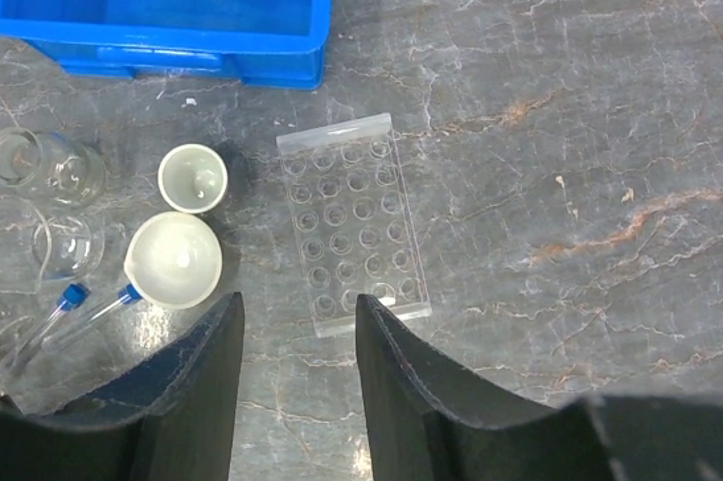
[request] The camera is staying still. Which way should the small white bowl-shaped dish near x=173, y=258 move so it's centred from side to side in the photo?
[reply] Right
[request] Is the small white bowl-shaped dish near x=173, y=258 narrow enough to fit between fingers that open to 5 in? (yes/no)
[reply] Yes
[request] which way should the blue cap near x=74, y=295 move sideways to be horizontally centered in the image? one word please.
[reply] Right
